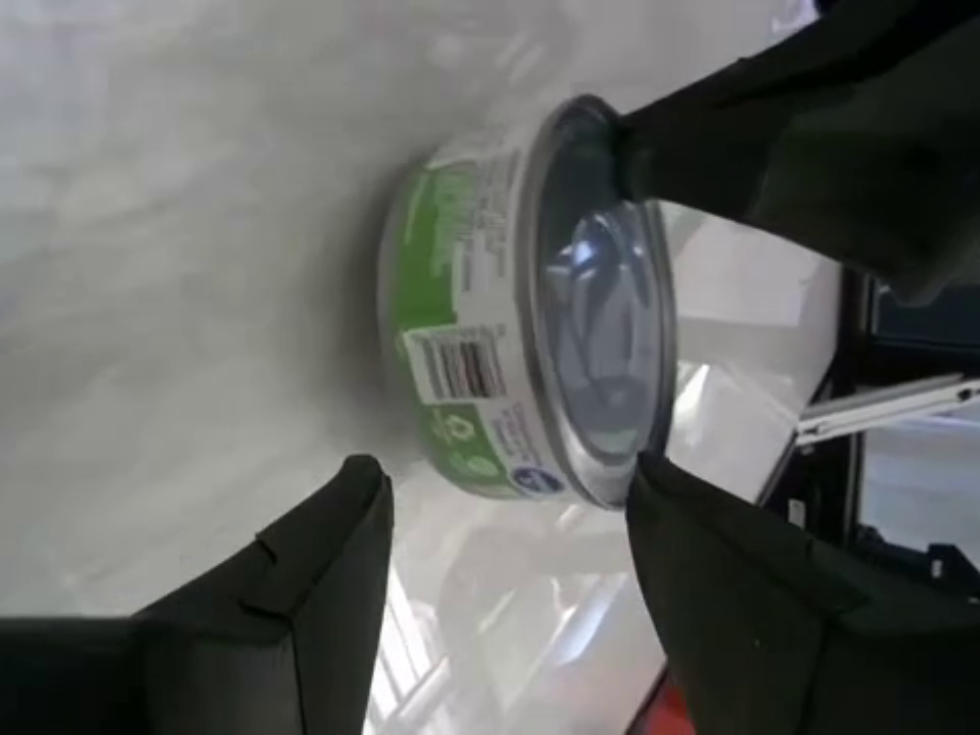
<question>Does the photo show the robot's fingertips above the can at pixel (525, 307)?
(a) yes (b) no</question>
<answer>b</answer>
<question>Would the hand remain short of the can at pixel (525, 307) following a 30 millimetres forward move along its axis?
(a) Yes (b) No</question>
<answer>b</answer>
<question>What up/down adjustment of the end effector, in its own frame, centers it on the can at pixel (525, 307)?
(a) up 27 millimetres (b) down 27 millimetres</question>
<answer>a</answer>
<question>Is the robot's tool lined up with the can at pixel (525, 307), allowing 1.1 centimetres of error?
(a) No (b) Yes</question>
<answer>a</answer>
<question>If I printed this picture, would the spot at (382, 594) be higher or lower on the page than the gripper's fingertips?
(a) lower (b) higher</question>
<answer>a</answer>
